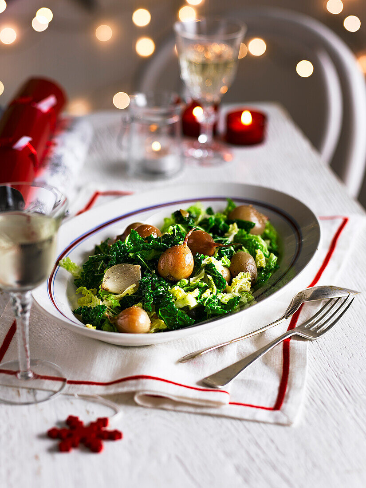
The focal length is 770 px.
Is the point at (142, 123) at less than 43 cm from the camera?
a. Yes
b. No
b. No
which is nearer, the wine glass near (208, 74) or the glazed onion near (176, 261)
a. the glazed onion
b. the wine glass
a. the glazed onion
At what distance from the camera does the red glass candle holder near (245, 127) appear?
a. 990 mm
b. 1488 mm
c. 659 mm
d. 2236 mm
a. 990 mm
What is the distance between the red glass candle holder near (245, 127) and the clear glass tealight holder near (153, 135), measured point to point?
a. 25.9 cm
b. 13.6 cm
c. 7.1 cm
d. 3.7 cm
b. 13.6 cm
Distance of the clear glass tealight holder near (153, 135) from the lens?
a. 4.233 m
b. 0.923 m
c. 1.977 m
b. 0.923 m
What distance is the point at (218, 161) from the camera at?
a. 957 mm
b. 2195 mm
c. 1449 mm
a. 957 mm
